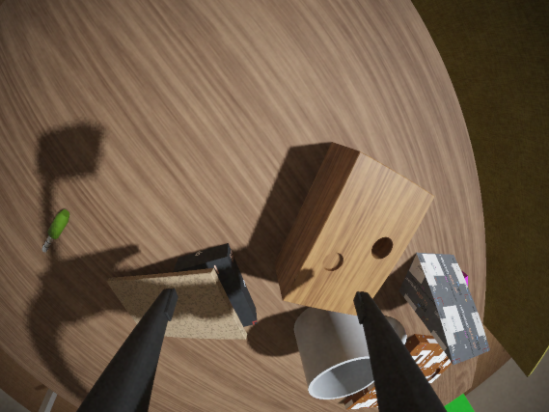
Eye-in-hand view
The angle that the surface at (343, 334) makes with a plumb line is 0°.
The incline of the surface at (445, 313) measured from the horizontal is 66°.
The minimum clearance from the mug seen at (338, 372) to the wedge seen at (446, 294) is 19 mm.
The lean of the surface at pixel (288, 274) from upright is 0°.
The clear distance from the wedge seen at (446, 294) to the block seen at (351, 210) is 69 mm.
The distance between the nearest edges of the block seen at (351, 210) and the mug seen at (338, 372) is 22 mm.
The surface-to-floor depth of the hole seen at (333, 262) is 3 mm.
